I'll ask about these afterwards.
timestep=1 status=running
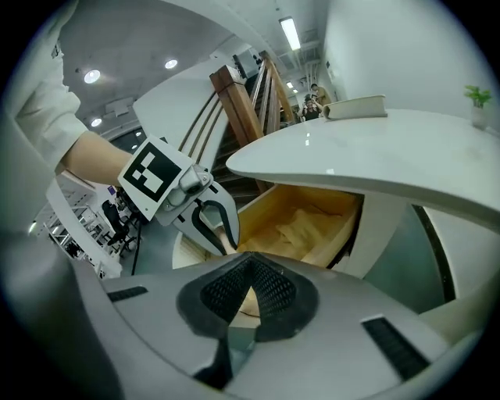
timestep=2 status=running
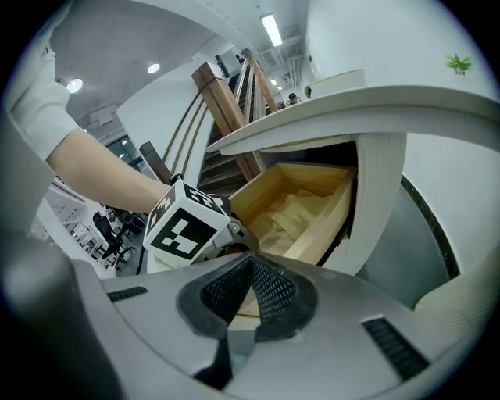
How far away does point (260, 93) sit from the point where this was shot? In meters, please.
1.816 metres
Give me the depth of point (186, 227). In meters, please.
0.113 metres
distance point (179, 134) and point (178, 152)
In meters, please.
0.355 metres
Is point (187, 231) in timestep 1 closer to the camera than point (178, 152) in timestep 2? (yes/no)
yes
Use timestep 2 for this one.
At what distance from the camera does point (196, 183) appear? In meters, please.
1.999 metres
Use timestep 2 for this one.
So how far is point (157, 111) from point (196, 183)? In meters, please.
1.482 metres
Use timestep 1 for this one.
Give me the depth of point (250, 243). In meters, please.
0.370 metres
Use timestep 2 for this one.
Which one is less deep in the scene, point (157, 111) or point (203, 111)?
point (157, 111)
